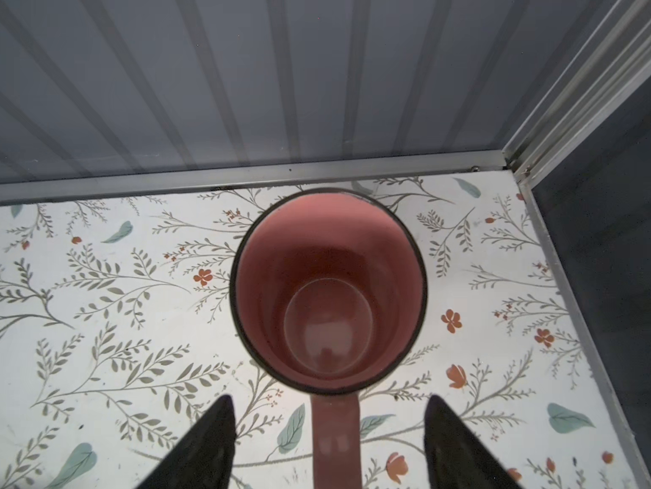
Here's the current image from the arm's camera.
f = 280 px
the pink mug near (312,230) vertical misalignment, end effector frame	1.0 in up
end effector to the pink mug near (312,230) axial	3.3 in
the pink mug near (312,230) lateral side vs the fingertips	Left
